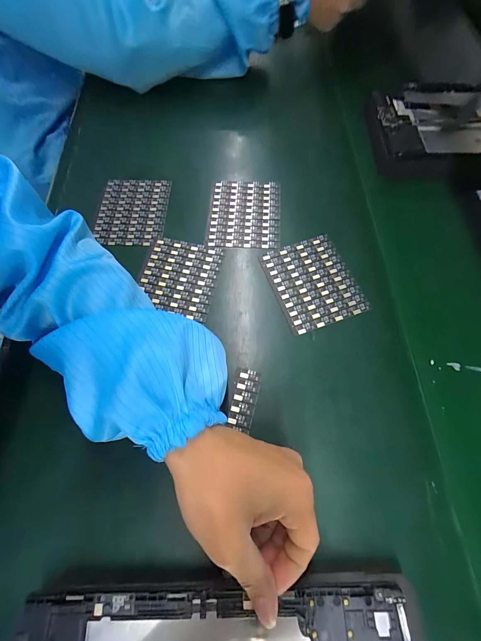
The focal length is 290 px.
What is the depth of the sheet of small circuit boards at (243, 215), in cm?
34.2
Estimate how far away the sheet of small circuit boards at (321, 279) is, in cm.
30.1
